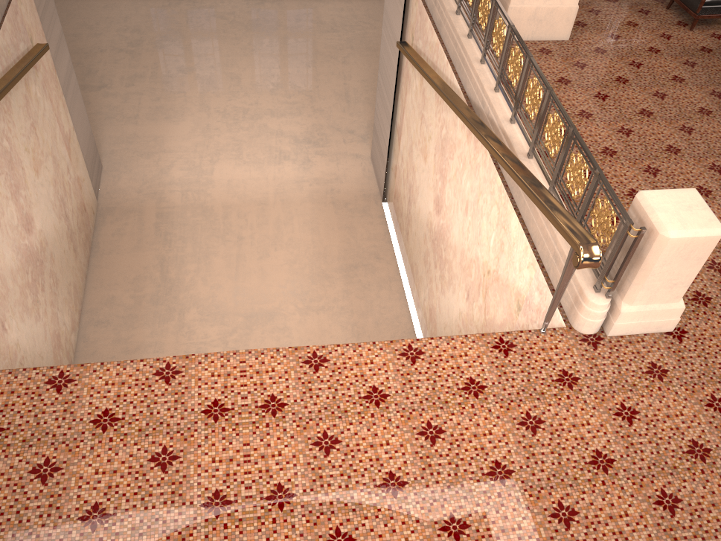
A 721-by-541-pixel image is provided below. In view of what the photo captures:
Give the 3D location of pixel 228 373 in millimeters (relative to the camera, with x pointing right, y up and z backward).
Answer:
(-744, -575, -3647)

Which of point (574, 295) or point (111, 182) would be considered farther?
point (111, 182)

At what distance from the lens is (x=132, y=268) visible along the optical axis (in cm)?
830

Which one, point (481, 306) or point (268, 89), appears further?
point (268, 89)

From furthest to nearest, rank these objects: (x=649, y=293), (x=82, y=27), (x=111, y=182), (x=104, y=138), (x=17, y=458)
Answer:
(x=82, y=27) > (x=104, y=138) > (x=111, y=182) > (x=649, y=293) > (x=17, y=458)

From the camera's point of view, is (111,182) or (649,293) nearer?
(649,293)

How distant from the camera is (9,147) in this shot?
6.03m

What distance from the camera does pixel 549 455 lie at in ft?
11.1

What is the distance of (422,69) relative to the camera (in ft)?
21.0

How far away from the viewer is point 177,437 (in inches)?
131

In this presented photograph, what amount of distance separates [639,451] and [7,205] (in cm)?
538

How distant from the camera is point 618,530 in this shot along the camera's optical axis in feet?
10.2

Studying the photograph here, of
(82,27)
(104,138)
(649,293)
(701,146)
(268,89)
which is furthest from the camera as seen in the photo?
(82,27)

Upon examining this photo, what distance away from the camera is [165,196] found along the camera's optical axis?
9320 millimetres

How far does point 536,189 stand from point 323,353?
1617mm

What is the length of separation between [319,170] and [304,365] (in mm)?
6578

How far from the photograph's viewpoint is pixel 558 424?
3.54 metres

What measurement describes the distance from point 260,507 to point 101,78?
395 inches

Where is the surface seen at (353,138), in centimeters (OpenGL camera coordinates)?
(-12, 206, -1061)

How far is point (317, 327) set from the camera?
25.6ft

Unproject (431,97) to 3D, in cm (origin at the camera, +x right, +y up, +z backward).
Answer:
(73, 175, -692)

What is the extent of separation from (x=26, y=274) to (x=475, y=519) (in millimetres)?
4838

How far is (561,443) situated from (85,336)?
19.2ft
